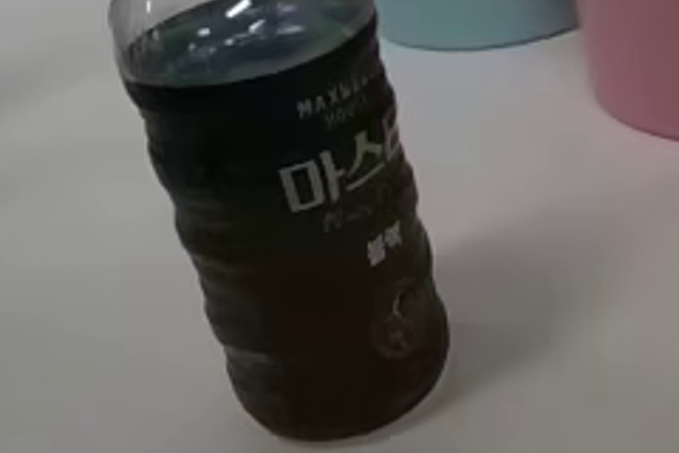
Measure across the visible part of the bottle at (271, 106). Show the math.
Real size ~ 6.2 cm
Edges: (149, 137), (385, 78)
Apparent size = sqrt((385 - 149)**2 + (137 - 78)**2) = 243 px
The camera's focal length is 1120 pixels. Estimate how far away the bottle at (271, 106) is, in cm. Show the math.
Distance = focal length * real size / apparent size = 1120 * 6.2 / 243 = 28.6 cm
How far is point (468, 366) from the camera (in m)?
0.351
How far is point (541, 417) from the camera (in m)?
0.325
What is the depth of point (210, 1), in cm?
26.6
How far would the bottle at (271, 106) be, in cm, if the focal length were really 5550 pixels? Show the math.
Distance = focal length * real size / apparent size = 5550 * 6.2 / 243 = 141.6 cm
